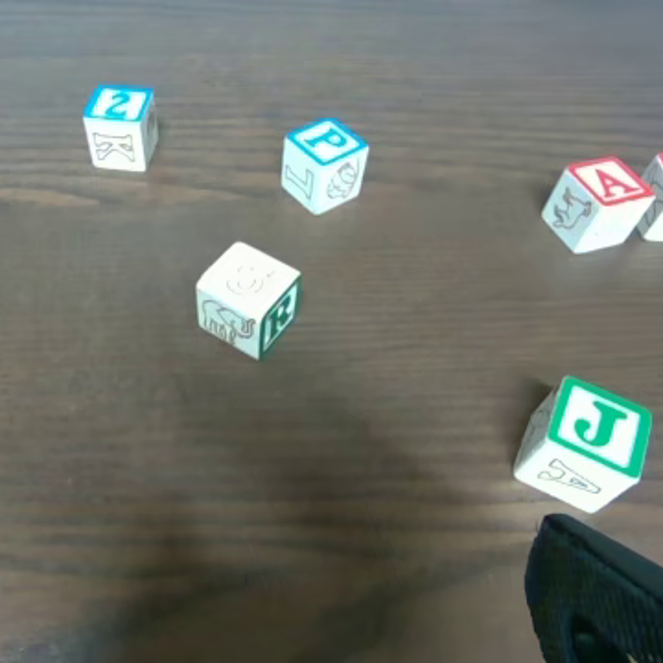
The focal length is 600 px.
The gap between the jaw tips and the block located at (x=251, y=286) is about 14.3 cm.
